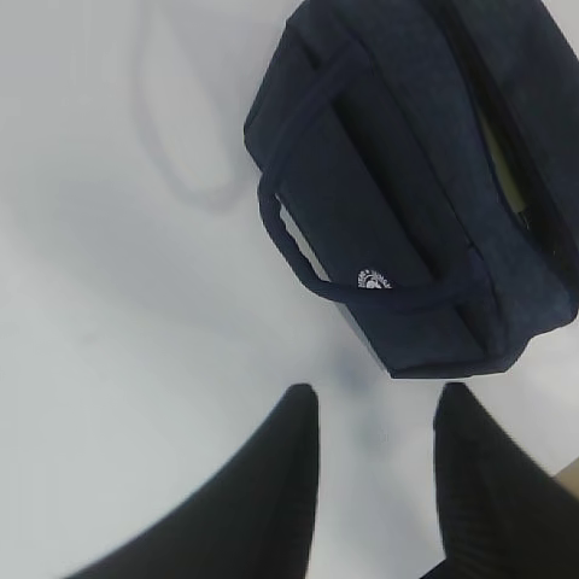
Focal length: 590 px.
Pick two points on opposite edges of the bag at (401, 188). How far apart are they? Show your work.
Actual size: about 19.4 cm
Opposite edges: (294, 271), (574, 57)
Size in the image = sqrt((574 - 294)^2 + (271 - 57)^2) = 352 px
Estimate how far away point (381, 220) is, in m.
0.34
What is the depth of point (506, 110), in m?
0.34
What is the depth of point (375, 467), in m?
0.45
